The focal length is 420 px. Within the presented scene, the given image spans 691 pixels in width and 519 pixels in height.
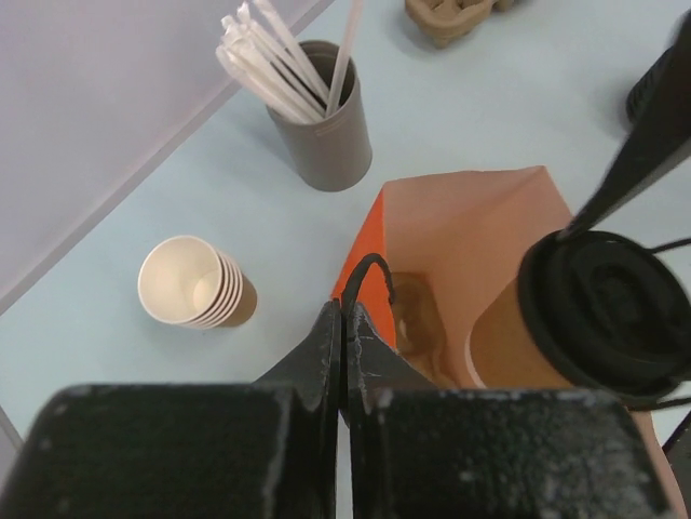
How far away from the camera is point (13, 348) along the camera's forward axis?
1.861 ft

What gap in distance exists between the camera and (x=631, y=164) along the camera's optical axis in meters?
0.160

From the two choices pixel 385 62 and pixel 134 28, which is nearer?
pixel 134 28

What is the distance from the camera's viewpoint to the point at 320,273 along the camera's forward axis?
538 mm

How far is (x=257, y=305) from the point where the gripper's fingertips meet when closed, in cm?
40.6

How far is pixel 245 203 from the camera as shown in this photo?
0.581 metres

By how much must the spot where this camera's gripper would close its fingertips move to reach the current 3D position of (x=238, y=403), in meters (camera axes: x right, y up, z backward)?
(-0.007, 0.006, 0.115)

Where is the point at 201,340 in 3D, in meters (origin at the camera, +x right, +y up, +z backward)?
(-0.188, -0.098, -0.534)

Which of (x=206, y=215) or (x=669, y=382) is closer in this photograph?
(x=669, y=382)

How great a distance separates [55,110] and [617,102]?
0.701 m

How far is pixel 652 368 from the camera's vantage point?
0.177 m

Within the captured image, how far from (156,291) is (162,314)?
1.14 inches

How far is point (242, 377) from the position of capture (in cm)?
51.4

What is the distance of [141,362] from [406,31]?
1.953 feet

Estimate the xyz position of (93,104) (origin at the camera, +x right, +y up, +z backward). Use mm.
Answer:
(-318, 197, -519)

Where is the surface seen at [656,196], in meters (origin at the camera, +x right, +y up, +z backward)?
(0.374, 0.081, -0.508)

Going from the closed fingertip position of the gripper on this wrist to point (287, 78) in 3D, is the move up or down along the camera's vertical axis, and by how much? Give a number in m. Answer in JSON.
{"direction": "up", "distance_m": 0.223}

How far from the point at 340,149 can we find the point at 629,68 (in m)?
0.416

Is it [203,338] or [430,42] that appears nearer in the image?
[203,338]

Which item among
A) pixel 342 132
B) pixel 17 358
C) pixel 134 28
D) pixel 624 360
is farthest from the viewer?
pixel 17 358

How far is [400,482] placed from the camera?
32mm

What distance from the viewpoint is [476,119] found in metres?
0.569

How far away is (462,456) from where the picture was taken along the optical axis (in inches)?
1.23

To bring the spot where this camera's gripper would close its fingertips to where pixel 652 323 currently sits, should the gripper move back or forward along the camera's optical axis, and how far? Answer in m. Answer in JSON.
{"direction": "forward", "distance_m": 0.042}

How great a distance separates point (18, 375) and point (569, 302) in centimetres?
66.4

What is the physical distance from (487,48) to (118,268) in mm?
606

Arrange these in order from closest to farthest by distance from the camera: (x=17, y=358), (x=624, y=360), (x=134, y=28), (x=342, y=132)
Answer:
(x=624, y=360) < (x=342, y=132) < (x=134, y=28) < (x=17, y=358)
